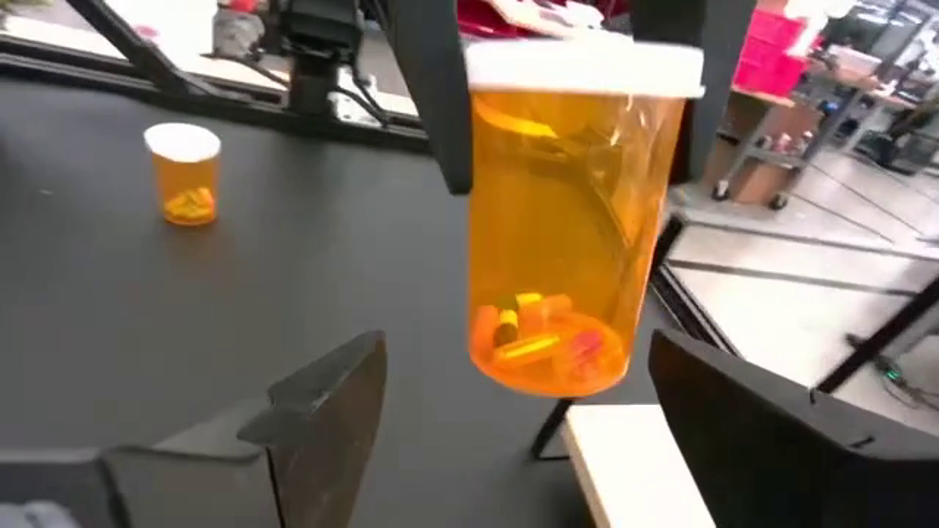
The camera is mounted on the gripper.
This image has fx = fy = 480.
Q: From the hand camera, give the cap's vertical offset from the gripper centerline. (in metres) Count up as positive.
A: 0.058
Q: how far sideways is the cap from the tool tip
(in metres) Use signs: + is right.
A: 0.007
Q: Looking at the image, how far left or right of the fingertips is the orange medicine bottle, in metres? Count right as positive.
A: 0.007
